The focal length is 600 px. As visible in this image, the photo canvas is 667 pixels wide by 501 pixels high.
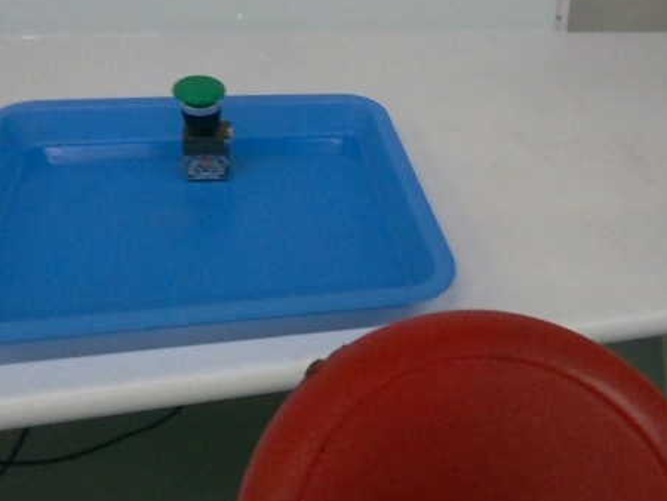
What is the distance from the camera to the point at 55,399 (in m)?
0.336

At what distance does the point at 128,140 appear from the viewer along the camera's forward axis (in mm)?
520

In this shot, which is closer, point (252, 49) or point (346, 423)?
point (346, 423)

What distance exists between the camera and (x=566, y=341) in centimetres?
8.1

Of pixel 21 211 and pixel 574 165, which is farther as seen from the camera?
pixel 574 165

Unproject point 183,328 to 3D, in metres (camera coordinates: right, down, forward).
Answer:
(-0.092, 0.048, 0.373)

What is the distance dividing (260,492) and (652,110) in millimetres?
696

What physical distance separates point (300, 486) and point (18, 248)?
0.409m

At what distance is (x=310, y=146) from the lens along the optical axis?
536 millimetres

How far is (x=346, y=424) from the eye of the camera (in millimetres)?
73

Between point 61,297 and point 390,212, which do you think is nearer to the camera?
point 61,297

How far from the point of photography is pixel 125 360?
35.4cm

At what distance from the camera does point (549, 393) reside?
0.251ft

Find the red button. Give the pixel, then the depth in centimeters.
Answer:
(495, 476), 7.1 centimeters

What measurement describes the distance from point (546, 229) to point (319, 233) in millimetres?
183

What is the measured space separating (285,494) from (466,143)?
0.527m

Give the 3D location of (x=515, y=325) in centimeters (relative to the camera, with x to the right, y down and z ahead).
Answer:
(2.6, 1.1, 8.3)

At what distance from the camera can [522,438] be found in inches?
2.87
